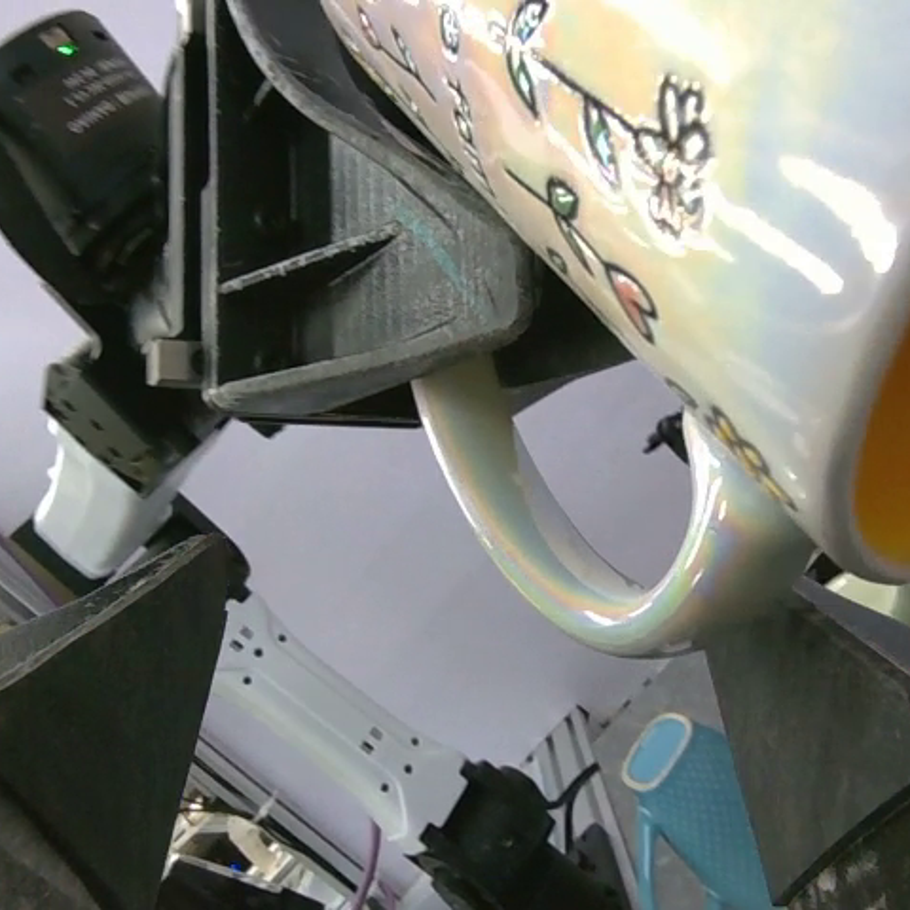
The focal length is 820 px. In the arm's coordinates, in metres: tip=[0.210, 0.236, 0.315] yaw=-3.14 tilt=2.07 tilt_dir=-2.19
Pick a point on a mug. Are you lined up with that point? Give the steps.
Mug: pixel (871, 203)
Where the gripper would land if it went straight down: (459, 549)
Error right in the picture ≈ 0.047 m
Error up in the picture ≈ -0.101 m, ignoring height (the point only appears above the landing spot because of the viewpoint)
Picture right, in the arm's axes = (cos(yaw), sin(yaw)) = (cos(-3.14), sin(-3.14)) = (-1.000, -0.002)
Picture up, in the arm's axes = (-sin(yaw), cos(yaw)) = (0.002, -1.000)
Move = error right × picture right + error up × picture up = 0.047 × (-1.000, -0.002) + (-0.101) × (0.002, -1.000) = (-0.047, 0.101) m
Goal = tip + move = (0.210, 0.236) + (-0.047, 0.101) = (0.163, 0.337) m
Length of the move = √((-0.047)² + 0.101²) = 0.111 m
Lined up (within 0.02 m)? 0.111 ≥ 0.02, so no
